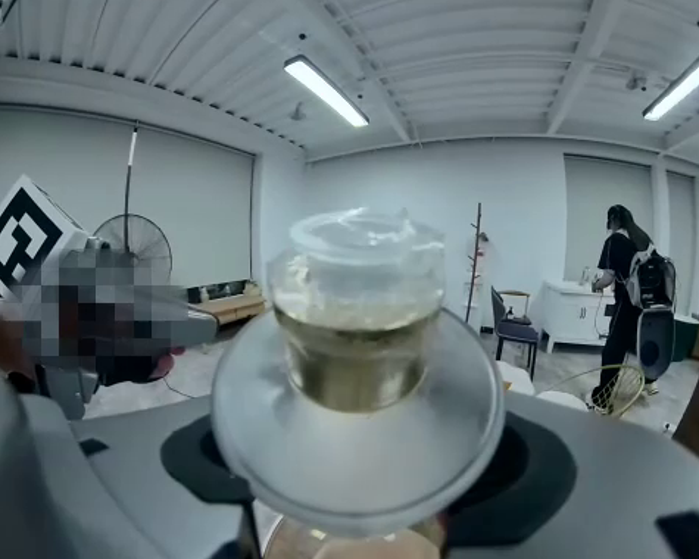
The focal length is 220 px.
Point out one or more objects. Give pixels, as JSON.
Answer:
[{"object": "container", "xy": [356, 328]}]

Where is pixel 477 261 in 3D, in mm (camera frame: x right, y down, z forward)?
(1599, -227, 2536)

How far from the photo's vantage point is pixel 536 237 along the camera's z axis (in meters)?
2.318

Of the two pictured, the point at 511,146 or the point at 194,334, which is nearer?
the point at 194,334

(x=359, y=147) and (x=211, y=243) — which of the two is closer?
(x=211, y=243)

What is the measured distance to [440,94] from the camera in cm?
194.4

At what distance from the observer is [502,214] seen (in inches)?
98.40

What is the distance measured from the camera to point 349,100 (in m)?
1.788

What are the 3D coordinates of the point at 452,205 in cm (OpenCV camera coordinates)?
(141.6, -102.6, 280.3)

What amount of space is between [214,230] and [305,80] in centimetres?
219.4

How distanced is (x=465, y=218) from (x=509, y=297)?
1.193 meters

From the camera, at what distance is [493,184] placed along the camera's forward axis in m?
2.501

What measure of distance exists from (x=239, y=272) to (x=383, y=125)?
3.020 metres

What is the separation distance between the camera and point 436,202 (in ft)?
9.519

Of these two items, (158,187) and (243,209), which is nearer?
(158,187)

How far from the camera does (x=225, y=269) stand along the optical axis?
2.975m

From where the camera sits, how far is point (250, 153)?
3.004 meters

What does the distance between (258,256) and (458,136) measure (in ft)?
10.962
